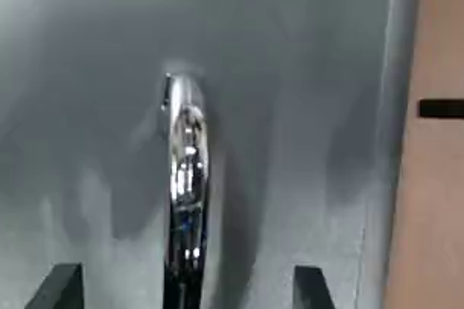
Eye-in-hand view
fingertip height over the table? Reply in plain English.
The tips are 187 mm up.
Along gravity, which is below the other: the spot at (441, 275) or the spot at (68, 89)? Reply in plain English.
The spot at (441, 275) is lower.
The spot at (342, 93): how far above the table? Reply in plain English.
It's 157 mm up.
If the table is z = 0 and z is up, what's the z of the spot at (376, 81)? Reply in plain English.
It's 157 mm up.
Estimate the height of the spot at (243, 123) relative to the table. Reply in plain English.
Its height is 157 mm.
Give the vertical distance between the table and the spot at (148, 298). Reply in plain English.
It's 157 mm up.
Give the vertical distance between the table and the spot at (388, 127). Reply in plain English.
Its height is 157 mm.
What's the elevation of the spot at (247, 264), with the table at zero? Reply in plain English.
Its height is 157 mm.
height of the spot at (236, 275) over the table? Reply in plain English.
It's 157 mm up.
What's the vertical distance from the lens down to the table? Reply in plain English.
The camera is at 333 mm.
